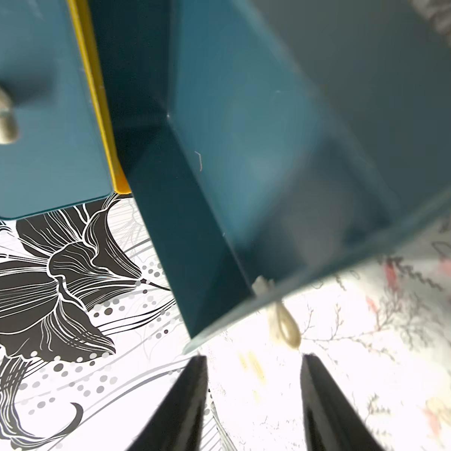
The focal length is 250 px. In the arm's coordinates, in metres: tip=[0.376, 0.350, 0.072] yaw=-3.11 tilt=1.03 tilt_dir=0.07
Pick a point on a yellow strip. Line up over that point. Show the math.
Yellow strip: at (93, 82)
Where the gripper would land: (355, 308)
Error right in the picture ≈ -0.115 m
Error up in the picture ≈ 0.089 m
Picture right, in the arm's axes = (cos(yaw), sin(yaw)) = (cos(-3.11), sin(-3.11)) = (-1.000, -0.032)
Picture up, in the arm's axes = (-sin(yaw), cos(yaw)) = (0.032, -1.000)
Move = error right × picture right + error up × picture up = -0.115 × (-1.000, -0.032) + 0.089 × (0.032, -1.000) = (0.118, -0.085) m
Goal = tip + move = (0.376, 0.350) + (0.118, -0.085) = (0.494, 0.265) m
Length of the move = √(0.118² + (-0.085)²) = 0.145 m
Lined up before moving (within 0.02 m)? 0.145 ≥ 0.02, so no
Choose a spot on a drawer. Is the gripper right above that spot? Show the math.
Drawer: at (10, 43)
Where the gripper would land: (355, 308)
Error right in the picture ≈ -0.103 m
Error up in the picture ≈ 0.102 m
Picture right, in the arm's axes = (cos(yaw), sin(yaw)) = (cos(-3.11), sin(-3.11)) = (-1.000, -0.032)
Picture up, in the arm's axes = (-sin(yaw), cos(yaw)) = (0.032, -1.000)
Move = error right × picture right + error up × picture up = -0.103 × (-1.000, -0.032) + 0.102 × (0.032, -1.000) = (0.106, -0.099) m
Goal = tip + move = (0.376, 0.350) + (0.106, -0.099) = (0.482, 0.251) m
Length of the move = √(0.106² + (-0.099)²) = 0.145 m
Lined up (within 0.02 m)? 0.145 ≥ 0.02, so no
